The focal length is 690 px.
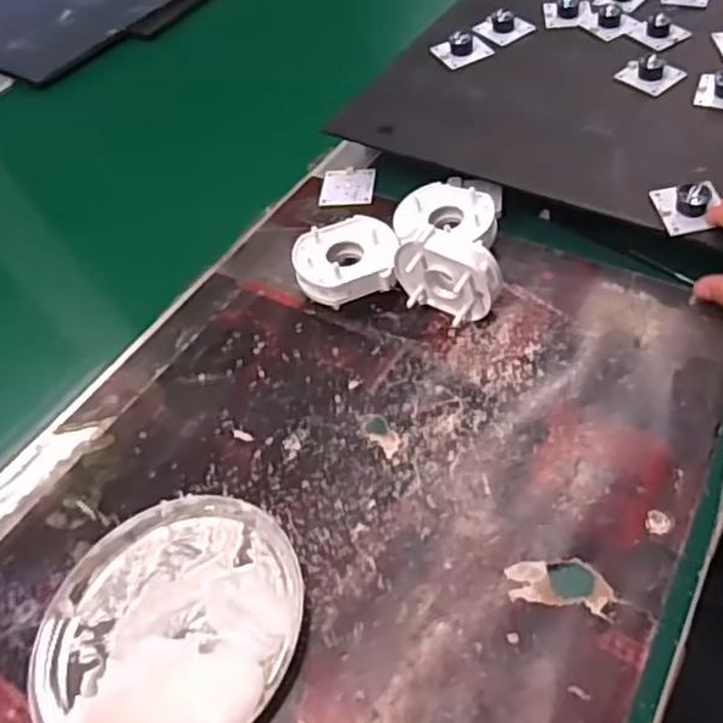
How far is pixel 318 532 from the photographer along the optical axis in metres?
0.402

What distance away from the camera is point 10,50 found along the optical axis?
0.807m

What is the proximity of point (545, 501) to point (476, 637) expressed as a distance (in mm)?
77

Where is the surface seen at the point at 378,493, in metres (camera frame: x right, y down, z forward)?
(0.013, 0.072, 0.406)

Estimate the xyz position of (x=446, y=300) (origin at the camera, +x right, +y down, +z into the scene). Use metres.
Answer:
(0.060, -0.043, 0.463)

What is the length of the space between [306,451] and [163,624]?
4.37 inches

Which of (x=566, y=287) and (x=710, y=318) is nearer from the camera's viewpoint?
(x=710, y=318)

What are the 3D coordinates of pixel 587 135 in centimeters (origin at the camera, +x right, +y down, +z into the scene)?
(17.2, -17.3, 49.0)

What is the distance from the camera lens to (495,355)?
17.30 inches

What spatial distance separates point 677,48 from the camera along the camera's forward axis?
1.746 feet

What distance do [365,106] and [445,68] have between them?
0.085 m

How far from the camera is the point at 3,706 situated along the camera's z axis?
0.390m

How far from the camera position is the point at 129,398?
0.487 meters

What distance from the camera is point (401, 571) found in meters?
0.377

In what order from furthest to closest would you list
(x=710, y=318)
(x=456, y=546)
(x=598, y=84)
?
(x=598, y=84), (x=710, y=318), (x=456, y=546)

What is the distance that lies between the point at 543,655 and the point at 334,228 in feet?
0.972

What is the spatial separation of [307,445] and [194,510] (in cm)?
7.0

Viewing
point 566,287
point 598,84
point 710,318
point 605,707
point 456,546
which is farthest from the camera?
point 598,84

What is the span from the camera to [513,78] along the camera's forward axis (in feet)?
1.796

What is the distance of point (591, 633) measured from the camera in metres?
0.336

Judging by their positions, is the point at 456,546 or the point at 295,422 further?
the point at 295,422

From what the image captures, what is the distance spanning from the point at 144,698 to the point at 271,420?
158 millimetres

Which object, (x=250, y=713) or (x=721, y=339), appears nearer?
(x=250, y=713)
